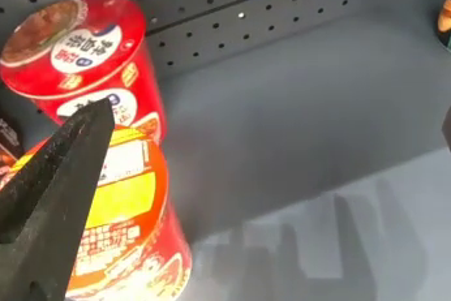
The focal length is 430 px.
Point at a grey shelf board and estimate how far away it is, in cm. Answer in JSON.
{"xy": [344, 271], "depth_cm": 27.7}
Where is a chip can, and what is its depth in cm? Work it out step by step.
Position in the image: (76, 61)
Edge pixels: (7, 43), (153, 72)
Apparent size = √((153 − 7)² + (72 − 43)²) = 149 px
True size ≈ 10.0 cm
Depth = focal length × true size ÷ apparent size = 430 × 10.0 ÷ 149 = 28.9 cm
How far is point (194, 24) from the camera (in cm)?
36.6
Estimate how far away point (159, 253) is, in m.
0.221
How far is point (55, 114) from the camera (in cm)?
28.1
